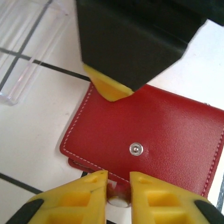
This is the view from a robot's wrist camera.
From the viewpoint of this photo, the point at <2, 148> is 6.0 inches away.
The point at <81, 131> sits 5.4 inches from the camera.
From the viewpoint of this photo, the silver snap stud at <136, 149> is 5.1 inches away.
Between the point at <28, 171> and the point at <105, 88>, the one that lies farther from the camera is the point at <28, 171>.
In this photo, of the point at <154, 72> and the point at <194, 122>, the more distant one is the point at <194, 122>.
